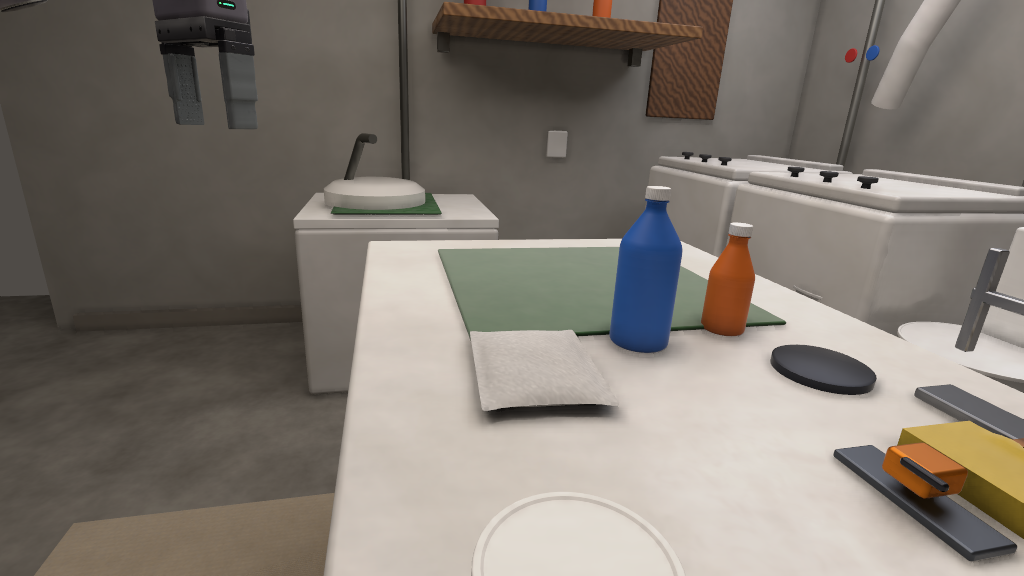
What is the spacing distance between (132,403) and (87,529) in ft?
2.41

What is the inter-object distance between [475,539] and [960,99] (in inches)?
118.47

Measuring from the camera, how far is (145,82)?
2423mm

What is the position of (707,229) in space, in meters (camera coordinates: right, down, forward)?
(0.869, -0.260, 2.270)

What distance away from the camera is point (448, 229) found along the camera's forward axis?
2.09 metres

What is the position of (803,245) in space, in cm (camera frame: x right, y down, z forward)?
(99.6, -14.5, 174.5)

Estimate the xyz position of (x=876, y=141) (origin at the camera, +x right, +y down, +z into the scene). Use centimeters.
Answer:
(194.7, -78.2, 272.9)

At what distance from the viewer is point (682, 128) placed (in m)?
3.11

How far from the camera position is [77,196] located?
2.51 meters

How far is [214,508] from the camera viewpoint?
1538mm

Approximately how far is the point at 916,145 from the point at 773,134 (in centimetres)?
85.3

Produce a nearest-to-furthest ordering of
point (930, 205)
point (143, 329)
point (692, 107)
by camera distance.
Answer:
point (930, 205) < point (143, 329) < point (692, 107)

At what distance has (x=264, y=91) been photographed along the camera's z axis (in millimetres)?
2546

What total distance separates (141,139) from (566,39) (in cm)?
215.8

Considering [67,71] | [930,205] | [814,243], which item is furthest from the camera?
[67,71]

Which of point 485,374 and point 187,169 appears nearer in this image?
point 485,374

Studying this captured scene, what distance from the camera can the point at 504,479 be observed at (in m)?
0.48

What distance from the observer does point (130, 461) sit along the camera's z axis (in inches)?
68.19

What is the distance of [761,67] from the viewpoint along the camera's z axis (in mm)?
3098

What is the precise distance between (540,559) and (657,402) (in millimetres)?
366

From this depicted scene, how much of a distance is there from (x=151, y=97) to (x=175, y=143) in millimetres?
222

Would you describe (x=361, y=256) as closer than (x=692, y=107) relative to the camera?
Yes

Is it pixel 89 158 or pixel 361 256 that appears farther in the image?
pixel 89 158
